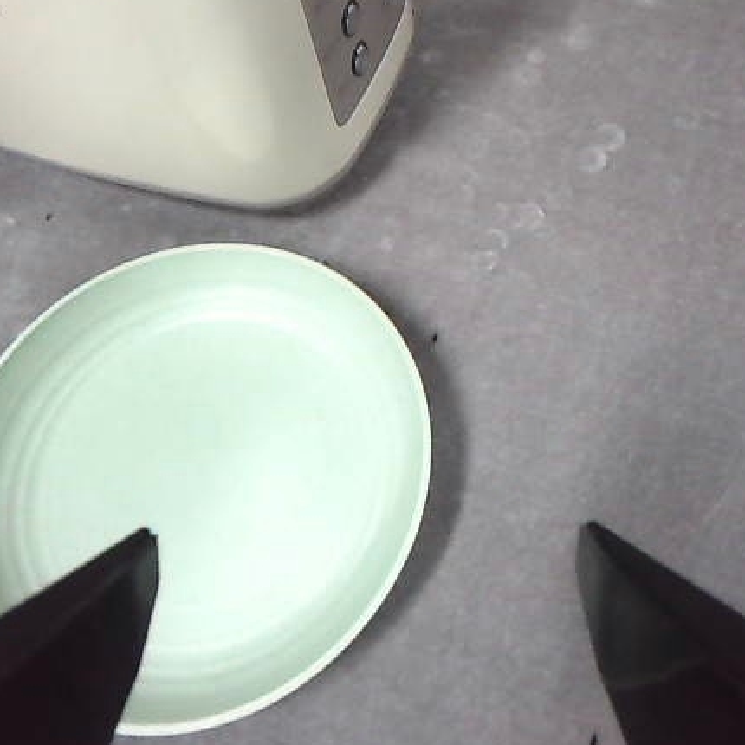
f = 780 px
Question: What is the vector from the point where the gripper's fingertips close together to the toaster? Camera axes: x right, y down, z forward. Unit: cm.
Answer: (-5.9, -13.7, 16.9)

